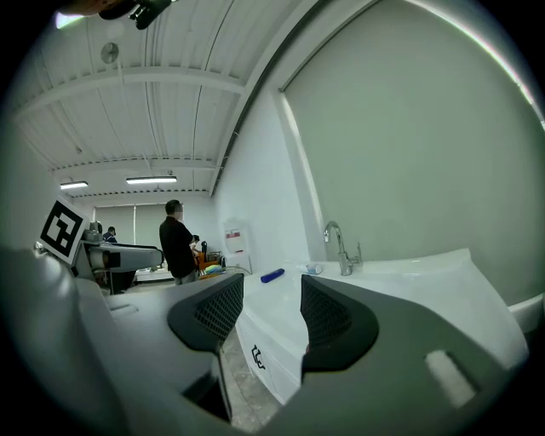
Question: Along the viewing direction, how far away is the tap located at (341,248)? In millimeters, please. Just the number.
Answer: 527

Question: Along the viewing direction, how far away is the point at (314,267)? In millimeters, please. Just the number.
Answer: 612

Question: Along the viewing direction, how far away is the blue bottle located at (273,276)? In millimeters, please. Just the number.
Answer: 715

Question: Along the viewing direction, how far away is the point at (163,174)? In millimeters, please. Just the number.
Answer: 2559

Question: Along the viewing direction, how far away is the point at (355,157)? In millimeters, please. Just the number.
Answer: 628

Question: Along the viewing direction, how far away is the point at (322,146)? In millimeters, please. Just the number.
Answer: 808

